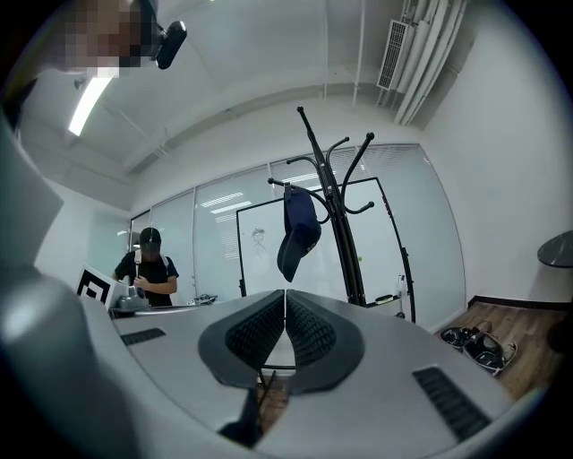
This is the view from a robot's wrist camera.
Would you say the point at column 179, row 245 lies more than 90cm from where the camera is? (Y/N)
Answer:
Y
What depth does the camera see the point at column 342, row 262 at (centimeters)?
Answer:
about 37.1cm
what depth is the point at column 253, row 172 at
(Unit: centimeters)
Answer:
about 163.3cm
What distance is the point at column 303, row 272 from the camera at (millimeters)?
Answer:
about 891mm
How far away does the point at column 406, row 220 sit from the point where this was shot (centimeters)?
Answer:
about 116.7cm
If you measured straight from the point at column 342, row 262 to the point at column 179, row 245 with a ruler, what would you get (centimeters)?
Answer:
about 207.4cm
